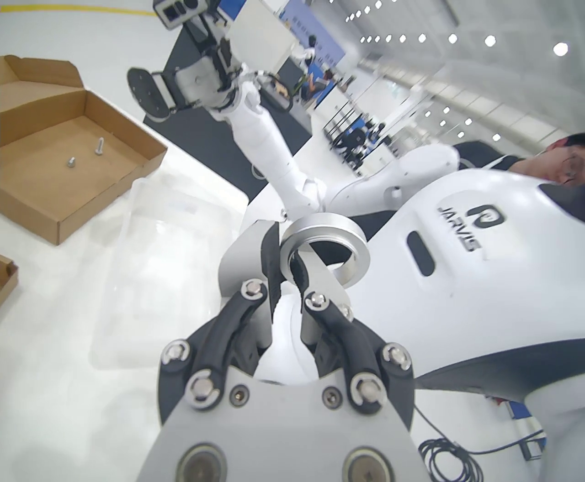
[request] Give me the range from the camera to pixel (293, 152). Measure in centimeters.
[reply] 119.9 centimeters
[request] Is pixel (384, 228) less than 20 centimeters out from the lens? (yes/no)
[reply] No
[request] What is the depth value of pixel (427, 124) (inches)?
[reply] 213.7 inches
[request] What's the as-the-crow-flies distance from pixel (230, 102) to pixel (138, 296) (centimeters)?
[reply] 37.3 centimeters
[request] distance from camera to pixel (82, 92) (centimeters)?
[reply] 44.1 centimeters
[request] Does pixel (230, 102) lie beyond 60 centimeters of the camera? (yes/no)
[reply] No
